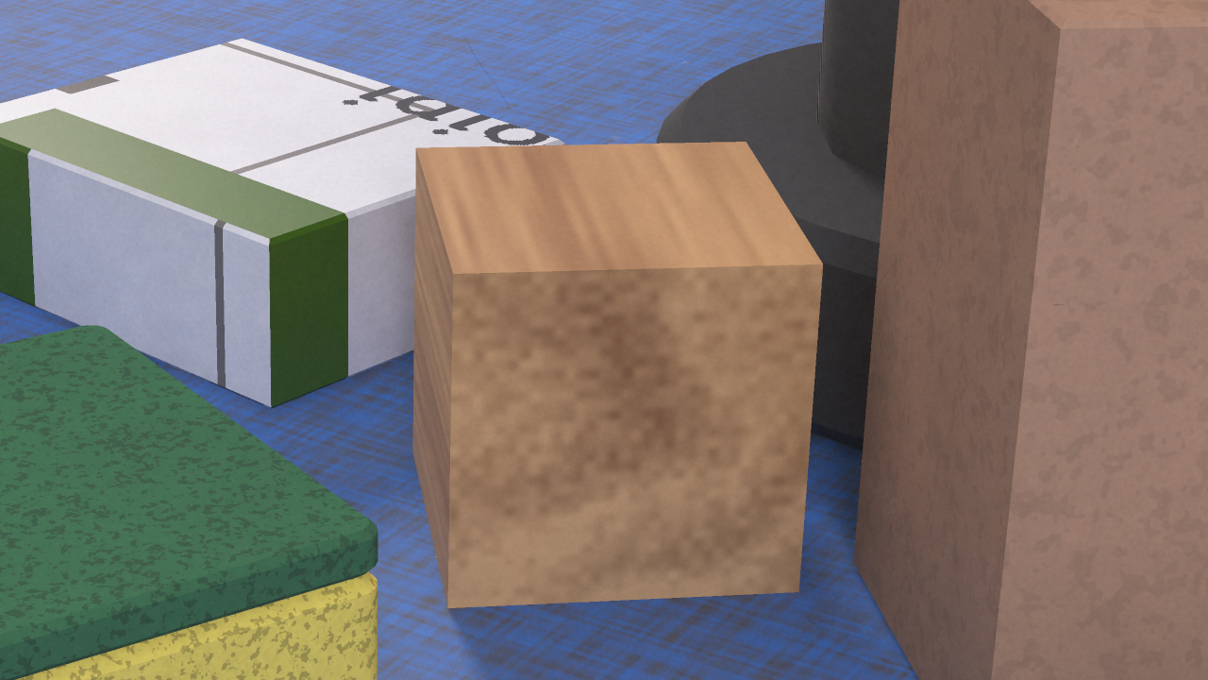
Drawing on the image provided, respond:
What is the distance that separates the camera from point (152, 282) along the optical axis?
0.45 meters

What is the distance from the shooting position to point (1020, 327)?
31.8 cm

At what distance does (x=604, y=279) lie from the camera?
363 mm

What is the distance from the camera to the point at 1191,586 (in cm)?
33.4

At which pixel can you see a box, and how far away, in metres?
(228, 212), 0.435 metres

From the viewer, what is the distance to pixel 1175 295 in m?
0.32

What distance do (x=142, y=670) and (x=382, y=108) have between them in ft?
0.65

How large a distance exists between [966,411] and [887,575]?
1.76 inches

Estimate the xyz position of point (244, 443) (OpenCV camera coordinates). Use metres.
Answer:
(-0.044, 0.013, 0.338)

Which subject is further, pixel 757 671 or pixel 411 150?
pixel 411 150

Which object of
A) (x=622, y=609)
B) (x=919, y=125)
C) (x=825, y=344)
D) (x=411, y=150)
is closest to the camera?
(x=919, y=125)

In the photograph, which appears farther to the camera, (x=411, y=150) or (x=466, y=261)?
(x=411, y=150)

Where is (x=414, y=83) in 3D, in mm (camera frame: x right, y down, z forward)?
(-41, -56, 593)

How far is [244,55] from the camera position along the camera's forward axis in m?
0.51

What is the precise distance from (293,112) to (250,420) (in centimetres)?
7.2

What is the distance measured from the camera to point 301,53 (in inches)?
24.01

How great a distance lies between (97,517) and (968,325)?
0.11m

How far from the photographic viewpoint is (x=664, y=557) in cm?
38.1
